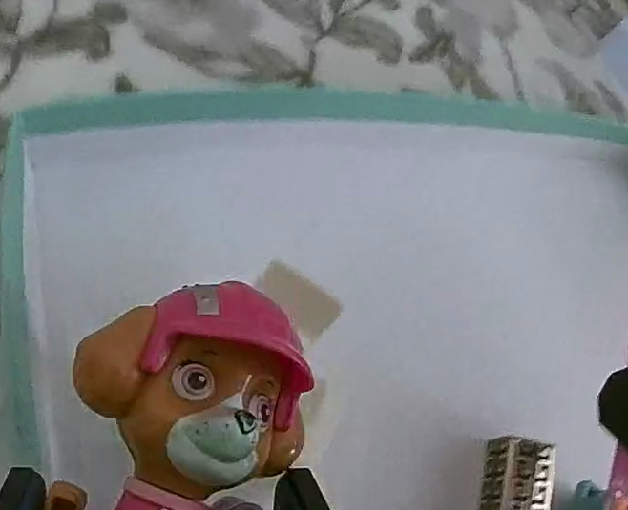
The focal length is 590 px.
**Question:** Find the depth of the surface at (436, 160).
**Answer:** 228 millimetres

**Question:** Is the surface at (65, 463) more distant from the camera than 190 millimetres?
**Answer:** no

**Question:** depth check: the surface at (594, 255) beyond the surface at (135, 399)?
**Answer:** yes

